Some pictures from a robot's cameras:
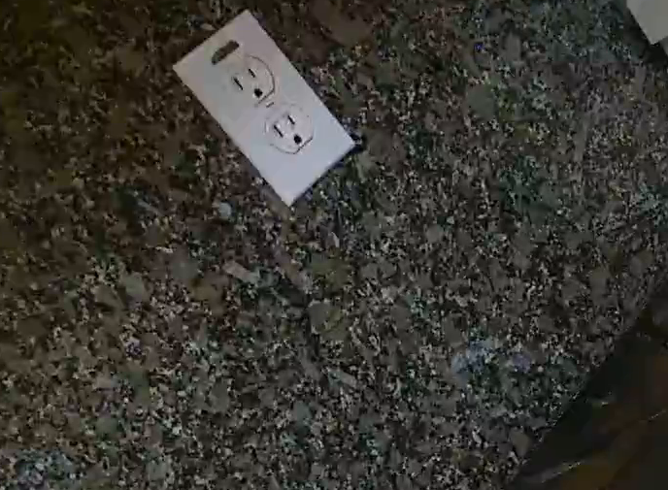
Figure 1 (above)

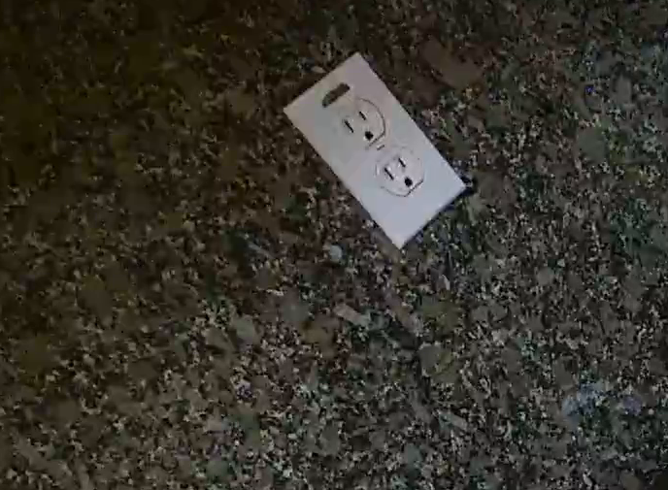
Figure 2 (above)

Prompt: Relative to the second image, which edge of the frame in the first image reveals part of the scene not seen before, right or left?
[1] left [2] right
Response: [2] right

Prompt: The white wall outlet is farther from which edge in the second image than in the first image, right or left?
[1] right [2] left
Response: [2] left

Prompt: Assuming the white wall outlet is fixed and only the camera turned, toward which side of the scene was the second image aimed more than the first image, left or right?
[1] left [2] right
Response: [1] left

